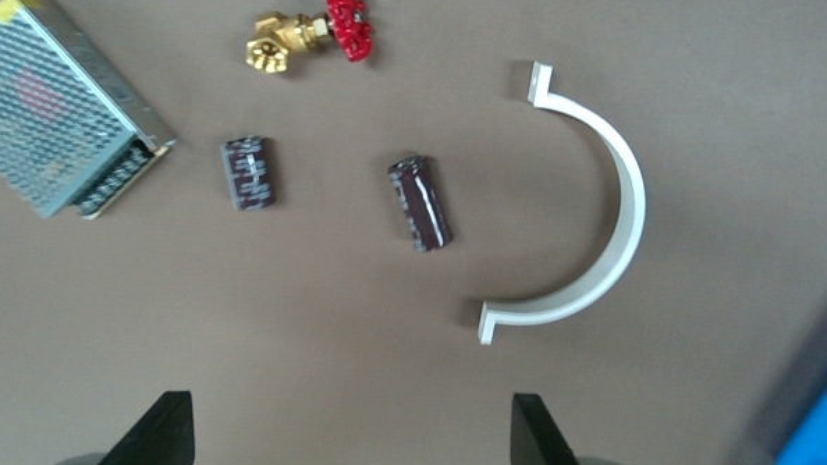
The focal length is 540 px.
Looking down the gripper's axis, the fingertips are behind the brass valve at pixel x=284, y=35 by 181 mm.
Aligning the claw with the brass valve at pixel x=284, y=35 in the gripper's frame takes 52 mm left and 160 mm up.
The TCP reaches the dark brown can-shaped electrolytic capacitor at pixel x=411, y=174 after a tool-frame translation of 27 mm right, 74 mm up and 205 mm forward.
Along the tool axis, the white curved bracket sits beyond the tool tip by 220 mm.
